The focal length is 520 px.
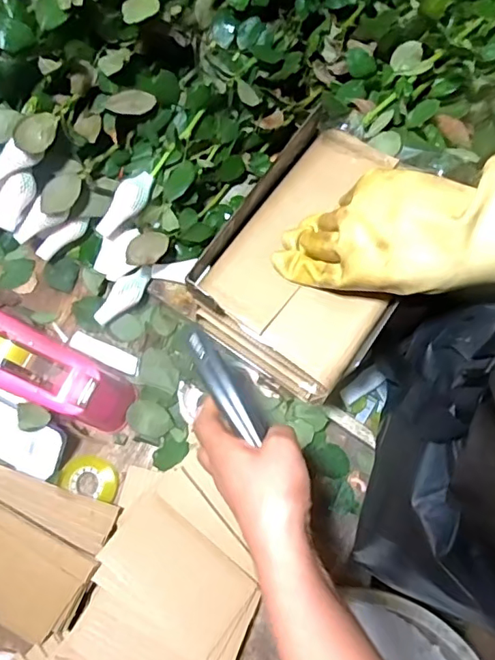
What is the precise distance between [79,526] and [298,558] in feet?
0.89

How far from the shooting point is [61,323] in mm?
592

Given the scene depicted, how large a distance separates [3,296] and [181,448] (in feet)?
0.88

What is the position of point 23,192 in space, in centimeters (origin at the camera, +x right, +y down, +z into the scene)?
(-23.1, -14.1, 53.5)

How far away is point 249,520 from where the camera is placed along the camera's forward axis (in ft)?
1.16

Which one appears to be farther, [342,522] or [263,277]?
[342,522]

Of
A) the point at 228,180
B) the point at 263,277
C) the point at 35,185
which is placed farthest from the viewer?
the point at 228,180

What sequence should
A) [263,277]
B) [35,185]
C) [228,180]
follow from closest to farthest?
1. [263,277]
2. [35,185]
3. [228,180]

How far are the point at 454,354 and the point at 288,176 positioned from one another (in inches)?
8.32

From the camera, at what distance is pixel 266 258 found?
0.45 m

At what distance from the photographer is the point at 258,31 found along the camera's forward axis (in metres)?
0.61

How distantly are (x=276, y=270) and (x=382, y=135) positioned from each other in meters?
0.16

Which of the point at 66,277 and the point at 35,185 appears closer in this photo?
the point at 35,185

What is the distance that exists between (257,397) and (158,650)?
259 millimetres

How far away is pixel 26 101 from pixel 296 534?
1.600 ft

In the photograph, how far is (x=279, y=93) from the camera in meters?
0.63

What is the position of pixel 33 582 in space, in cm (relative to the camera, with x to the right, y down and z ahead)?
(-20.2, 23.9, 49.2)

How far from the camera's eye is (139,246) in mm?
535

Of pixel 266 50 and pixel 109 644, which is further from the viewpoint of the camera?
pixel 266 50

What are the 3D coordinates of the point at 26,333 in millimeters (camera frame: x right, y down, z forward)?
(-219, 3, 514)

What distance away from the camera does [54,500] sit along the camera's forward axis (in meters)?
0.52

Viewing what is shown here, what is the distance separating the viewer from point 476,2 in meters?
0.54

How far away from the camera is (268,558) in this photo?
333 mm
